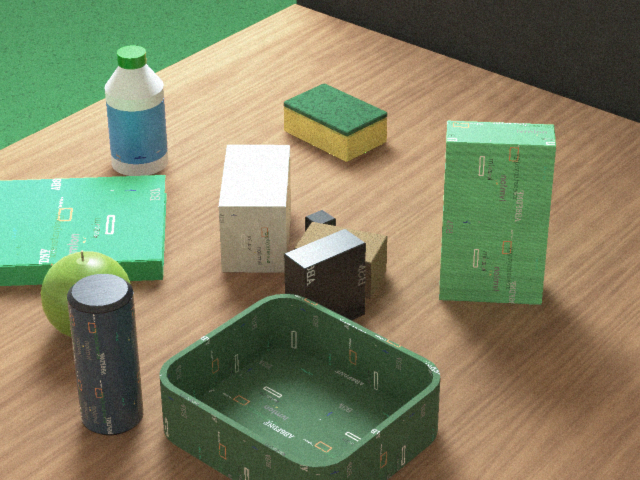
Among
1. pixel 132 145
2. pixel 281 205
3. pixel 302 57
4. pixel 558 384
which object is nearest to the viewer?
pixel 558 384

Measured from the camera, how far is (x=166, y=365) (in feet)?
4.167

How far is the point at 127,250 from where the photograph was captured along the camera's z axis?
1.479 meters

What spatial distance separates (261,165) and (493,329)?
11.29 inches

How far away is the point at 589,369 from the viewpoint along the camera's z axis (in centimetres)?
135.7

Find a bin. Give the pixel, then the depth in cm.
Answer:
(299, 396), 132.2 cm

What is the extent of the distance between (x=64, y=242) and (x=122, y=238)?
5.6 cm

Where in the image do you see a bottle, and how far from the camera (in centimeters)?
(136, 115), 160.2 centimeters

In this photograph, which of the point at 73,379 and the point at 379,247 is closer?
the point at 73,379

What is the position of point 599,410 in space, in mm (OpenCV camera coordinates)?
(240, 146, 1310)

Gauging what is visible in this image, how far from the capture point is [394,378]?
1.307 m

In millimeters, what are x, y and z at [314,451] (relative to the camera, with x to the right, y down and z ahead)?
(-5, 175, 1262)

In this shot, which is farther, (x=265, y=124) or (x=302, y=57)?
(x=302, y=57)

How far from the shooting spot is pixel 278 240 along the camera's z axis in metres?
1.466

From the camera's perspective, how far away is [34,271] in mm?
1463

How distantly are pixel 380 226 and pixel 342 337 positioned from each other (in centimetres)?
25.0

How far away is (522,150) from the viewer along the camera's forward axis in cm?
135.1

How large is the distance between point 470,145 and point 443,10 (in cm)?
56.0

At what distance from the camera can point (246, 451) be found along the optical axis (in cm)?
120.6
